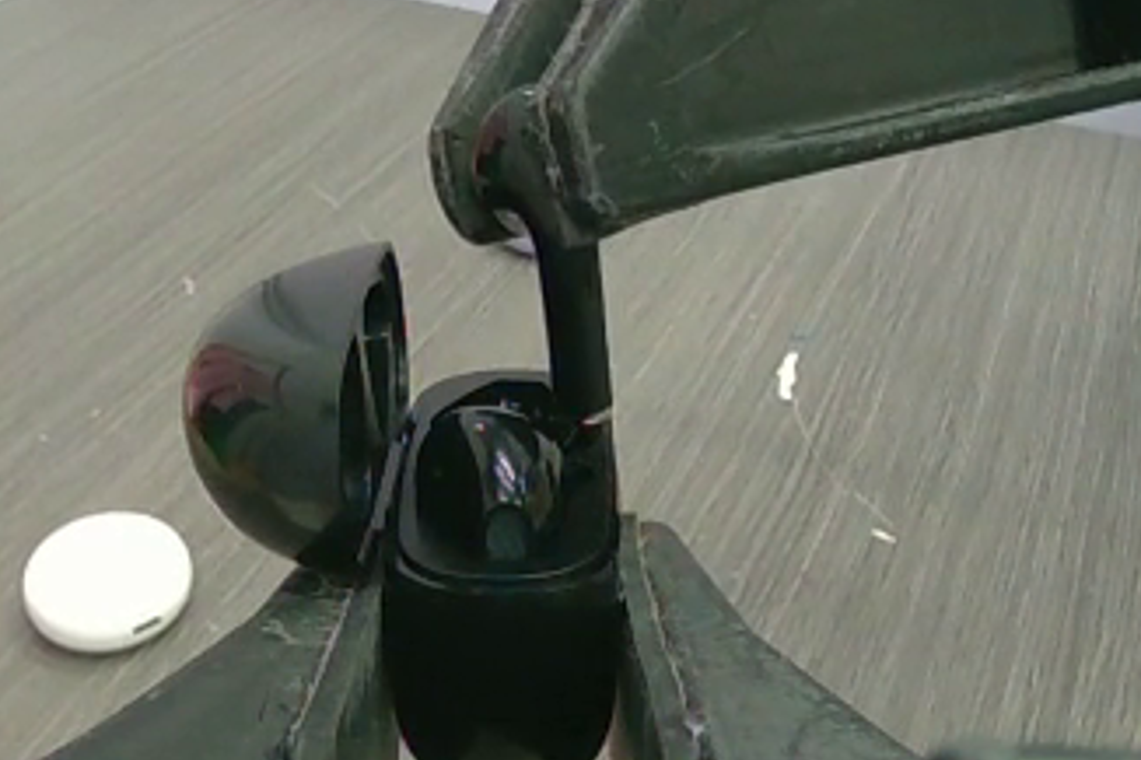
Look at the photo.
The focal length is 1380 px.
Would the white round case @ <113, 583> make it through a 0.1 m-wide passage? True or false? true
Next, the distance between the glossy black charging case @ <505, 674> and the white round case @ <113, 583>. roughly 0.320 m
